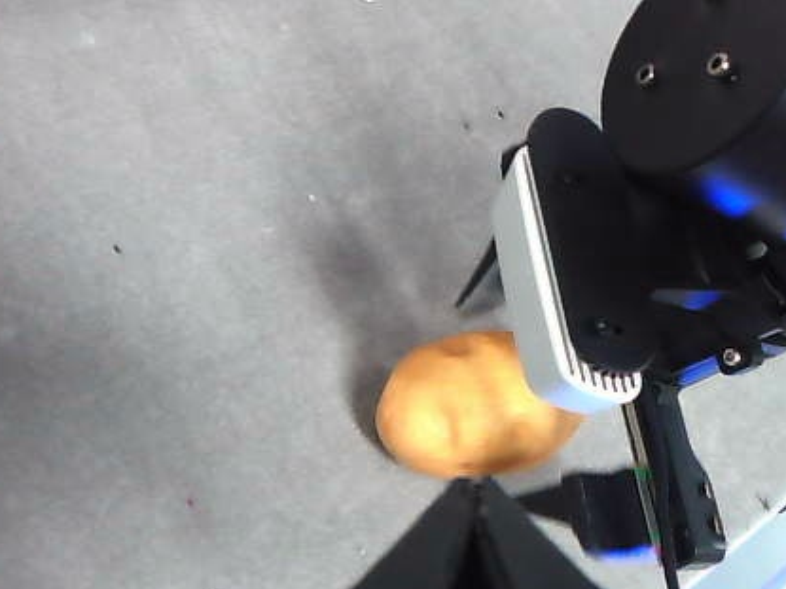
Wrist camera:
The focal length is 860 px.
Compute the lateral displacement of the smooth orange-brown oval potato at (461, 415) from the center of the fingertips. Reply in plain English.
It comes to 0.6 cm to the left.
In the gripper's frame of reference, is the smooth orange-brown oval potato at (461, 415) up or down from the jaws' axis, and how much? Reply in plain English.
Move 7.9 cm down.
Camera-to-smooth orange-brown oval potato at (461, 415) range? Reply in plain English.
The depth is 34.1 cm.
